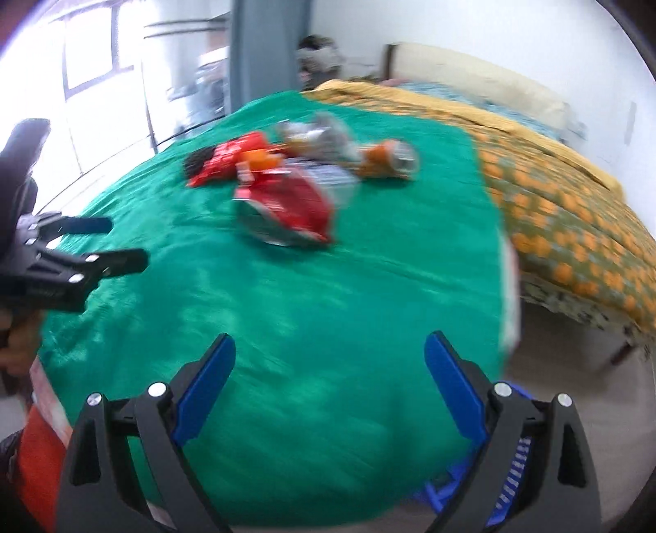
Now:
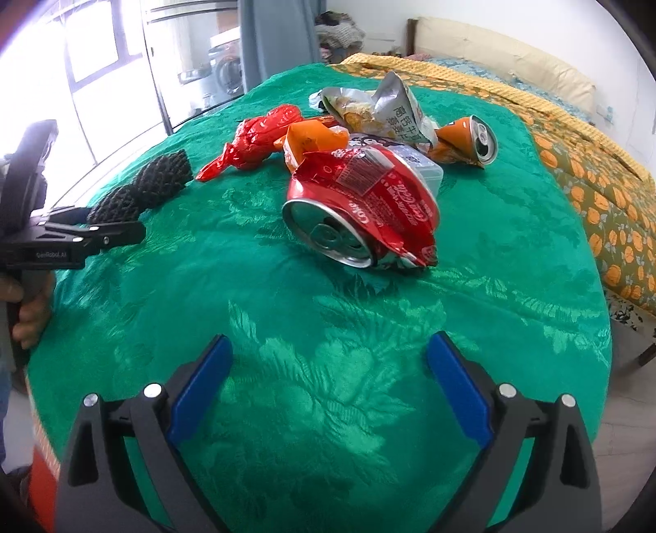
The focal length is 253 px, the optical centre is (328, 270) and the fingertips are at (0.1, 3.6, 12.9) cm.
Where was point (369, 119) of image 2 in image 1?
[308, 146]
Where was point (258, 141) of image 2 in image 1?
[229, 160]
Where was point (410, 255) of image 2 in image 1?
[310, 233]
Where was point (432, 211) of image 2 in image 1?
[327, 206]
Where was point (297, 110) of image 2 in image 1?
[263, 136]
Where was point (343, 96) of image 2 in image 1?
[289, 129]
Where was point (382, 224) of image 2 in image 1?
[291, 214]
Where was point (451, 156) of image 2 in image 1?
[377, 171]
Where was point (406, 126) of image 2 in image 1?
[333, 150]
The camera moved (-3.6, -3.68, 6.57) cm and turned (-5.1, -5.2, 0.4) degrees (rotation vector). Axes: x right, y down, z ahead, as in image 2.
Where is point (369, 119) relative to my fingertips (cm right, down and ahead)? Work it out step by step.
In image 1: (308, 146)
Lens distortion: too large to triangulate
Depth ≈ 17.9 cm
Right of the camera ≈ 3.4 cm
Down from the camera ≈ -12.5 cm
Offset = (right, down, depth) - fingertips = (3.4, -12.5, 17.9) - (0.1, 3.6, 12.9) = (3.3, -16.1, 5.0) cm
If I closed now, would that point be between the fingertips? no
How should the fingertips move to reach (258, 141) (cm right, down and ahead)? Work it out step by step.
In image 1: (229, 160)
Lens distortion: too large to triangulate
Depth ≈ 20.3 cm
Right of the camera ≈ -6.4 cm
Down from the camera ≈ -11.9 cm
Offset = (right, down, depth) - fingertips = (-6.4, -11.9, 20.3) - (0.1, 3.6, 12.9) = (-6.5, -15.5, 7.4) cm
If I closed now, would that point be between the fingertips? no
